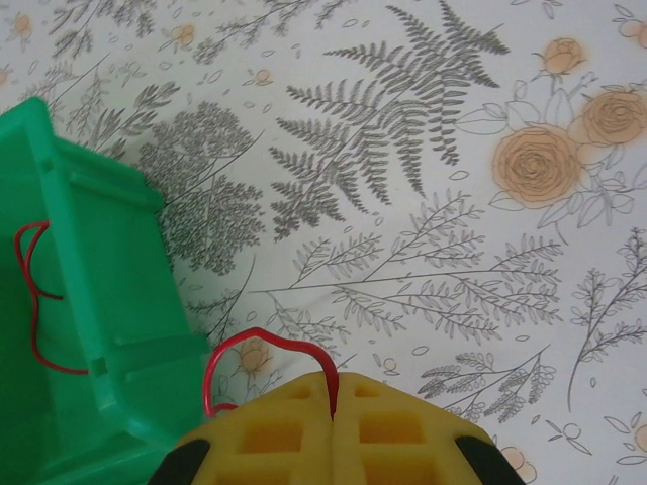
Q1. Using depth, how far is the point at 487,197 from the green bin seen at 110,303?
A1. 7.0 inches

Q2. checking depth order, the green bin seen at 110,303 or the point at 189,387 nearer the camera?
A2. the green bin seen at 110,303

Q3. Please determine whether the point at 487,197 is closer to the camera than the point at 100,386. (Y/N)
A3. N

Q4. Quick one: depth of the point at 216,173?
A4. 9.2 inches

